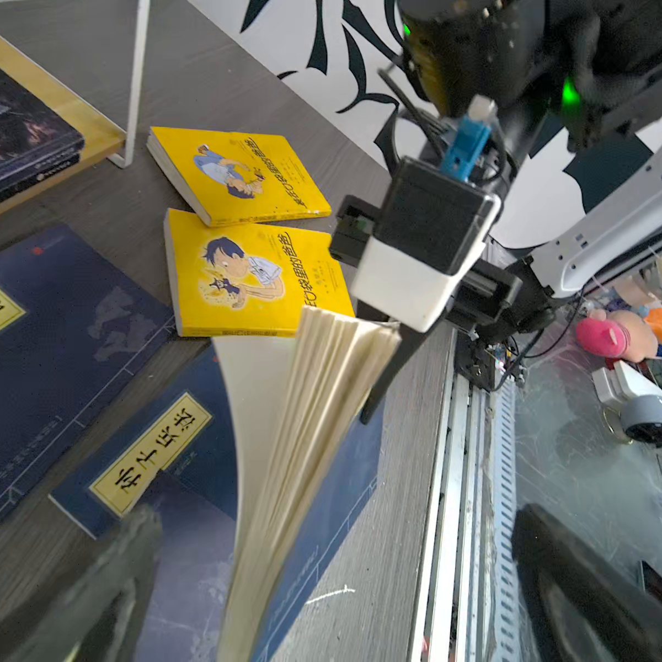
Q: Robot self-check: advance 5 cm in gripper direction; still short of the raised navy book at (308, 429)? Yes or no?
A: no
